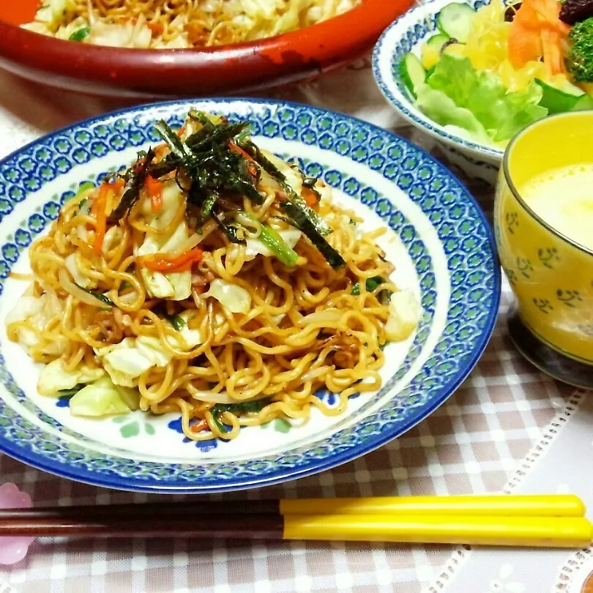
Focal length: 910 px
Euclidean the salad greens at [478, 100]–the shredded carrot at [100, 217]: 8.3 inches
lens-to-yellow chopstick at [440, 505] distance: 13.3 inches
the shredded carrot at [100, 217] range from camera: 15.3 inches
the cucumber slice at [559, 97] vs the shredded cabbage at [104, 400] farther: the cucumber slice
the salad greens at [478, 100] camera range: 18.8 inches
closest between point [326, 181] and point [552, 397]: point [552, 397]
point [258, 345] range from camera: 15.1 inches
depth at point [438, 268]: 15.5 inches
